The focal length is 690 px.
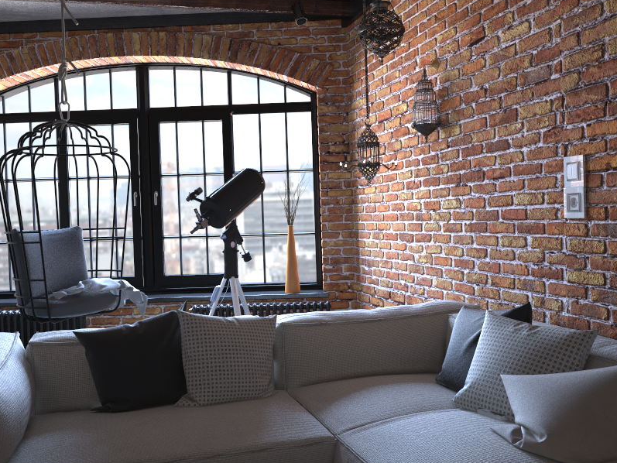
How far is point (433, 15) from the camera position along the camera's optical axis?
3.98 meters

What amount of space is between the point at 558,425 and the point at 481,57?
210 cm

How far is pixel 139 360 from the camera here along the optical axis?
2667mm

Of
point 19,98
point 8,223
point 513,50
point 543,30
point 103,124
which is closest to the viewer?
point 543,30

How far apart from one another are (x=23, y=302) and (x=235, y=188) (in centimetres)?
149

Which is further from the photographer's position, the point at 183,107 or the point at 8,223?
the point at 183,107

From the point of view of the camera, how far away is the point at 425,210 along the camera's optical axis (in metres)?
4.17

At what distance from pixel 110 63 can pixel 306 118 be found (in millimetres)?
38033

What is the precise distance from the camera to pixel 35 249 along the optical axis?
3990 mm

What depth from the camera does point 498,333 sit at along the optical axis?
2.52 m

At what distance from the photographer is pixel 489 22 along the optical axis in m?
3.42

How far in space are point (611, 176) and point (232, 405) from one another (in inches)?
66.8

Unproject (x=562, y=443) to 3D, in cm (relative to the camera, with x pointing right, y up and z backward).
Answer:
(71, -59, -193)

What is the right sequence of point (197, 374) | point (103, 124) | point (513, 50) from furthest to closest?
point (103, 124)
point (513, 50)
point (197, 374)

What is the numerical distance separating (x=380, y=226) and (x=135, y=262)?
83.9 inches

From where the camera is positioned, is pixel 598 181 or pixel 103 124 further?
pixel 103 124

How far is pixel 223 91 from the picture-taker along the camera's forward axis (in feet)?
141

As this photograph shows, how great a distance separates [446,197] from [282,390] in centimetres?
156

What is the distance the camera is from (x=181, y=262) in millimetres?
5682

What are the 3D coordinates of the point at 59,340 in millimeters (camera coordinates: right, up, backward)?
(-1028, -448, -2812)

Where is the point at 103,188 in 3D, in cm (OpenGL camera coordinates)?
(-1261, 264, -4191)

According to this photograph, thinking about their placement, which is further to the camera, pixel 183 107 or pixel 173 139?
pixel 173 139

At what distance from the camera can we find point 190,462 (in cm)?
221
